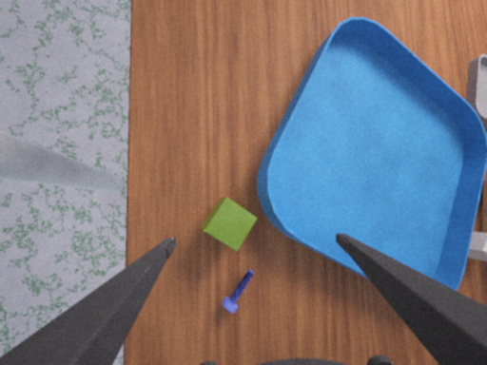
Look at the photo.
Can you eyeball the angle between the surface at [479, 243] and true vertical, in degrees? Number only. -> 1
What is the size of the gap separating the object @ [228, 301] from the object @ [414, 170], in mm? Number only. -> 52
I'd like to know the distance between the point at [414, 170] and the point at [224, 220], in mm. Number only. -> 292
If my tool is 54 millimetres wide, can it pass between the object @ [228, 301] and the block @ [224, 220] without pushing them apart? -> No
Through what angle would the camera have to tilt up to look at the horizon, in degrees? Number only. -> 73
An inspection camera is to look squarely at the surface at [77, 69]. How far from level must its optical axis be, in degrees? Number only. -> 90
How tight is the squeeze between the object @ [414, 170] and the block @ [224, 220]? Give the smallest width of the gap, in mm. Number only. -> 20
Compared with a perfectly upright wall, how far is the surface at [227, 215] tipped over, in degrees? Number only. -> 90
